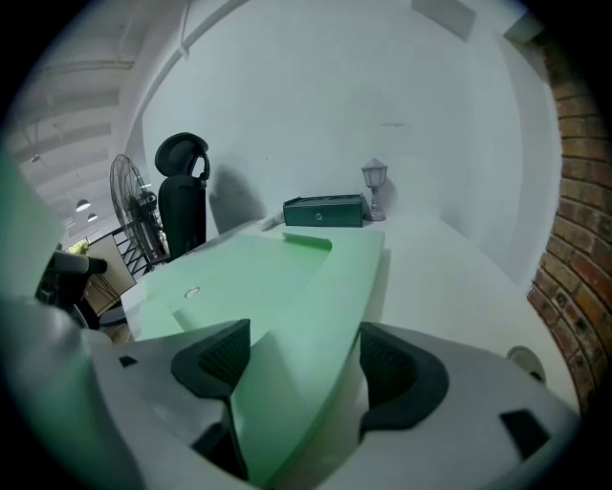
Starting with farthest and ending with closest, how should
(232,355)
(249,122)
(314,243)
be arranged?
1. (249,122)
2. (314,243)
3. (232,355)

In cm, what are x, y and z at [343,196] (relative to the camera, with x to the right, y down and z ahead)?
(12.4, -16.9, 45.4)

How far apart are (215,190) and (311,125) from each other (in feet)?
1.961

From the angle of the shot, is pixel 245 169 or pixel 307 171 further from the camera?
pixel 245 169

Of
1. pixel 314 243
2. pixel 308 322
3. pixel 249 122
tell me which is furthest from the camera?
pixel 249 122

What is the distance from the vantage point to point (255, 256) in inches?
8.93

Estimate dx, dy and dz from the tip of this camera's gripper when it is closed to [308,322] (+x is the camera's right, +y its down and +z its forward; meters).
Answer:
(0.008, 0.001, -0.008)

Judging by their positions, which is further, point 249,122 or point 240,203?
point 240,203

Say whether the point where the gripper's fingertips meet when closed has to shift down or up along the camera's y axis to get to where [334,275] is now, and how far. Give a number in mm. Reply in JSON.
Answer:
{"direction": "up", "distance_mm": 28}

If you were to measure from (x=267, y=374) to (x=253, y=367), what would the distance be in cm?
1.1

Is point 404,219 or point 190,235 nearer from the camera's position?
point 404,219

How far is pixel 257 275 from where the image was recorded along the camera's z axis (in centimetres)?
17.3

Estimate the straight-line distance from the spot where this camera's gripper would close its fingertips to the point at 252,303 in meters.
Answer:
0.057

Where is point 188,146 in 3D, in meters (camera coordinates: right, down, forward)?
(-0.428, -0.367, 0.372)

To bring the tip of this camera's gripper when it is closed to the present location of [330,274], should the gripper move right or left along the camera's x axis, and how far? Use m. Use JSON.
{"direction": "right", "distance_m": 0.029}

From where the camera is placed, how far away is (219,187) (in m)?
0.667

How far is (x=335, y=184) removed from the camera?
0.473 meters

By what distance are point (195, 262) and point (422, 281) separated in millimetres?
377

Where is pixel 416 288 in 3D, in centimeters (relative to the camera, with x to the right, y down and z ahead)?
(14.5, 5.4, 15.9)

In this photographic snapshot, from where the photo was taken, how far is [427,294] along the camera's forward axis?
0.146m

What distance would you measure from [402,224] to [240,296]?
16.76 inches

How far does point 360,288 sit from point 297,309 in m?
0.055

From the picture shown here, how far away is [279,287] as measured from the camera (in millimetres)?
150

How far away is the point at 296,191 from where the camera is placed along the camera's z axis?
1.762 ft

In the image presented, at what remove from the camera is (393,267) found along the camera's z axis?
0.207 meters

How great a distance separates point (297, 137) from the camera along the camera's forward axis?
0.441 metres

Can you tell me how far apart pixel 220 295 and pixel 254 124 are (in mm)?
646
